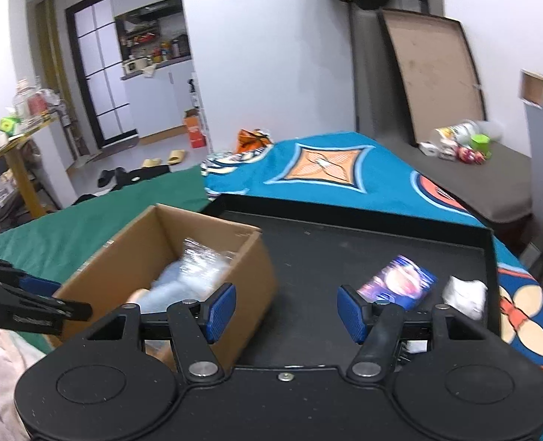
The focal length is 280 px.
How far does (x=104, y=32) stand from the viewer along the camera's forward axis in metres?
2.134

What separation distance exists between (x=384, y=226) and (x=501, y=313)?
18.5 centimetres

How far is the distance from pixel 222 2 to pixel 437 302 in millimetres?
1553

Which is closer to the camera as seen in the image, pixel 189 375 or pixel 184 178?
pixel 189 375

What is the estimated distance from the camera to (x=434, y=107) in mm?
625

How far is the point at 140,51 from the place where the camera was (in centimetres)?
231.9

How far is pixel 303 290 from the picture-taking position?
29.7 centimetres

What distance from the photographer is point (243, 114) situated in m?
1.495

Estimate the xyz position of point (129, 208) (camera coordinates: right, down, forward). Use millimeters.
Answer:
(-308, -26, 545)

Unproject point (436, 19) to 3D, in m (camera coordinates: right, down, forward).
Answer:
(0.505, -0.636, 0.579)

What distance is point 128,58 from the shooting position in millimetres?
2321

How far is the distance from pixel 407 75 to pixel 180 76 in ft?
7.389

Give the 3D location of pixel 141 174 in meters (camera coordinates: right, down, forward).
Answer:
(-0.659, -0.233, 1.288)

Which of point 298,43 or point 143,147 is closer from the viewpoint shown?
point 298,43

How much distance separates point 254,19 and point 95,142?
257.1cm

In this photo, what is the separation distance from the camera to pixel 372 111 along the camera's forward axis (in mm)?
663

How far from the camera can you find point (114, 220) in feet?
1.696

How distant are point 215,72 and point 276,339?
4.778 ft

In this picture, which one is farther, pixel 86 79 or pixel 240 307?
pixel 86 79

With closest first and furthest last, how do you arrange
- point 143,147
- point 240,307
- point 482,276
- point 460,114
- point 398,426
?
point 398,426
point 240,307
point 482,276
point 460,114
point 143,147

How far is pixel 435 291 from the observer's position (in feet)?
0.822

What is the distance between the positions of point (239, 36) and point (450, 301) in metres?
1.505

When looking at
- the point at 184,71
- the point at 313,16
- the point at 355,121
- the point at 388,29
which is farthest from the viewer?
the point at 184,71
